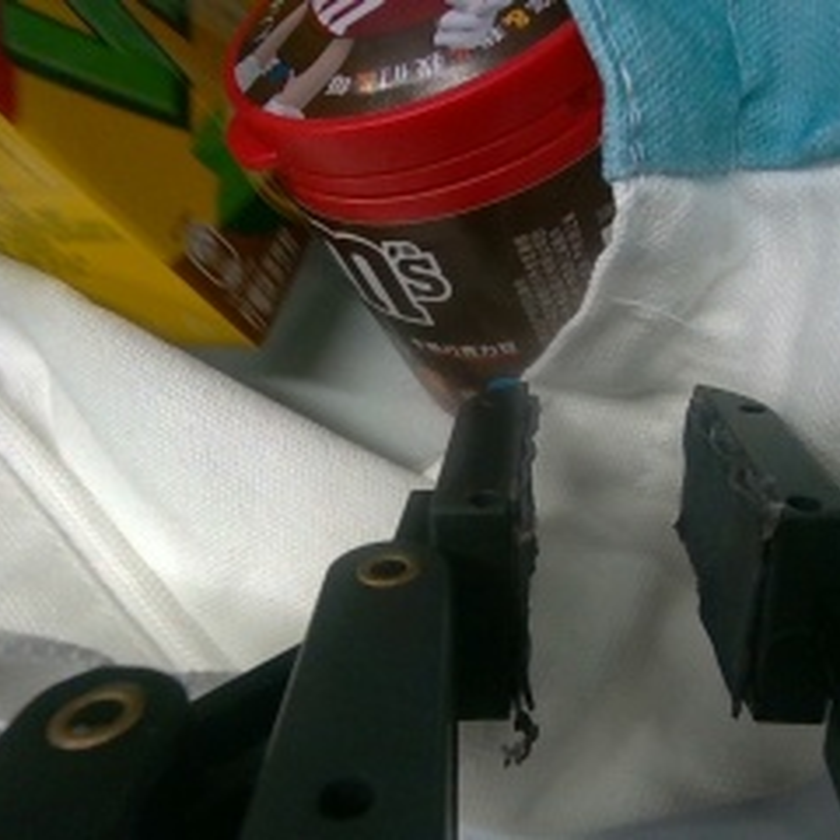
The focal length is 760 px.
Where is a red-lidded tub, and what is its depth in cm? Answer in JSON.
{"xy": [418, 103], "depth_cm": 9.0}
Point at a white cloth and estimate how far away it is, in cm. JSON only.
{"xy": [57, 491], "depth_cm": 13.5}
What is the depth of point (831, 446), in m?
0.088
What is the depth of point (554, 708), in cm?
11.6
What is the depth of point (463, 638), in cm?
7.4
